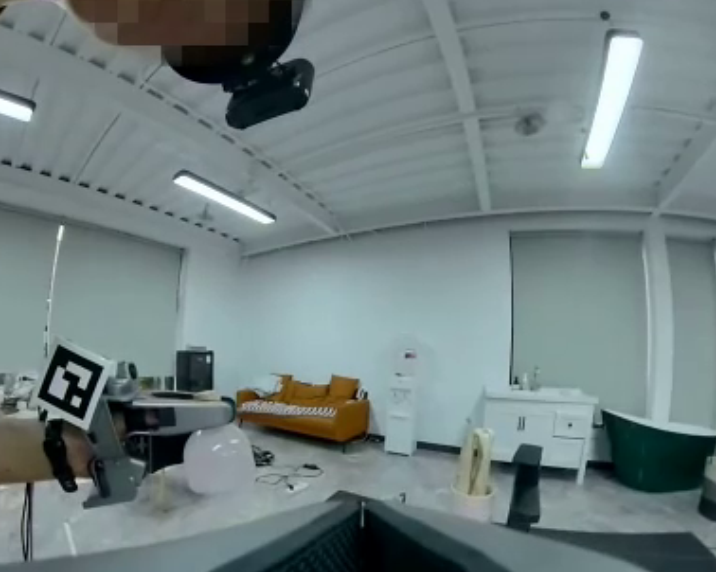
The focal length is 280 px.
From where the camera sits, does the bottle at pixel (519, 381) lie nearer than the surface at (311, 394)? yes
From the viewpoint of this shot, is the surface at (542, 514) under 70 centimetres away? no
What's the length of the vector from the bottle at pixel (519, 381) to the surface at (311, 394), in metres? 2.487
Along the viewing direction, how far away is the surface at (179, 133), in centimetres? 196.3
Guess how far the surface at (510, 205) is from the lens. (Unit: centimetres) 286.2
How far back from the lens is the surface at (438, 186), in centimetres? 301.4
